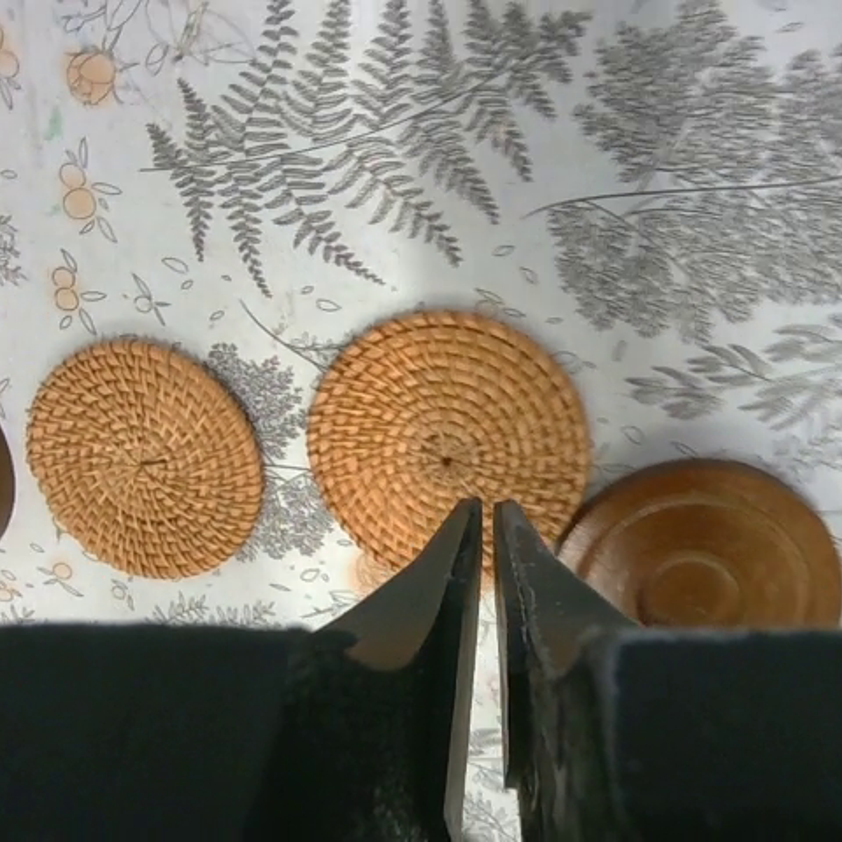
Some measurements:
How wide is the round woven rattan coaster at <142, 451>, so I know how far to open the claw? 9.8 cm.
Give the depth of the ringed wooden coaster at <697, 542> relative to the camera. 25.1 cm.
